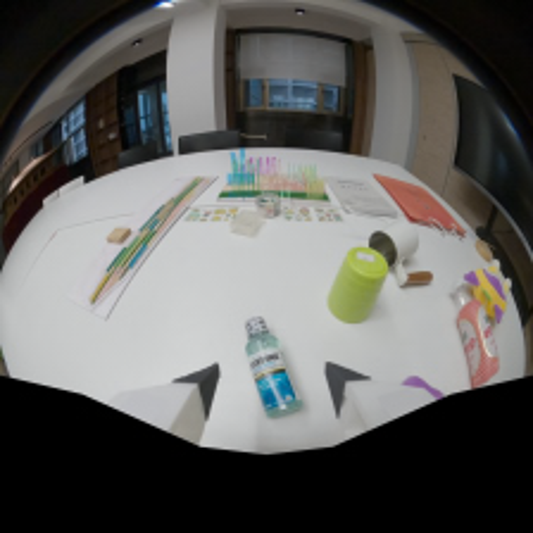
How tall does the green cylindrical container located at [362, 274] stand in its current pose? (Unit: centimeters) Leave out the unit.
9
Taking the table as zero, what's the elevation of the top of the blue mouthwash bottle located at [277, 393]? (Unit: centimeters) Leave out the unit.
4
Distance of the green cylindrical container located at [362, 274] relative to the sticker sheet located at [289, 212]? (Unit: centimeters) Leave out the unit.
30
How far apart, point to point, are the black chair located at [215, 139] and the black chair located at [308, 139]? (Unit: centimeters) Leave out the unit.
70
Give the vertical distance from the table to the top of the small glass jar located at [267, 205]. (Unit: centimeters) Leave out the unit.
4
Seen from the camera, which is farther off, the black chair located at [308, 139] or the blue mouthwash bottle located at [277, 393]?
black chair
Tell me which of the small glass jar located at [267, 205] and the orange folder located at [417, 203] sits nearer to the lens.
small glass jar
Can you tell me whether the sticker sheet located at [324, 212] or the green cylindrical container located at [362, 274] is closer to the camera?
green cylindrical container
